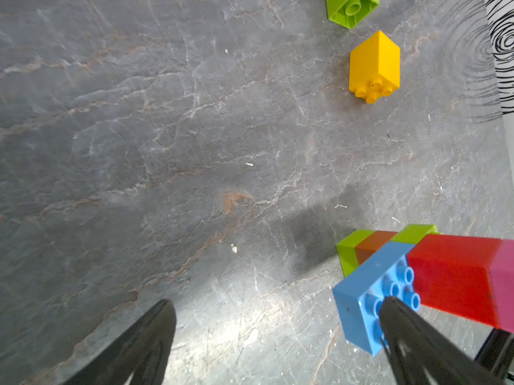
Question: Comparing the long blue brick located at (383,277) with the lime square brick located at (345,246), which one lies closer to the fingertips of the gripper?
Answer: the long blue brick

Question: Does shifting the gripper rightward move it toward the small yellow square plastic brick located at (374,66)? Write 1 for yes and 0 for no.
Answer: 1

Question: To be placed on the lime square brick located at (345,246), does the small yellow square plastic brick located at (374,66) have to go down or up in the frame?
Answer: down

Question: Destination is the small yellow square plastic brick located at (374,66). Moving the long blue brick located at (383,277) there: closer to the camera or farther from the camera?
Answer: farther

